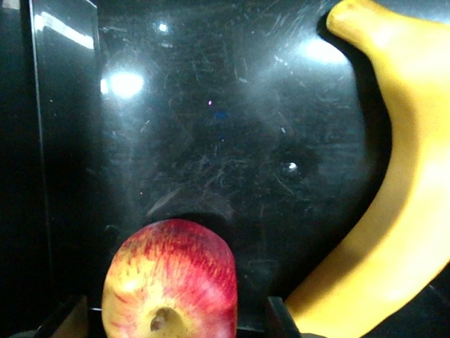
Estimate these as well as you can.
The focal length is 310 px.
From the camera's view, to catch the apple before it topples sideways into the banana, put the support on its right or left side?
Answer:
Right.
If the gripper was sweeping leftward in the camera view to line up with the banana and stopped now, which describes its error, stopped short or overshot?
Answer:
Overshot.
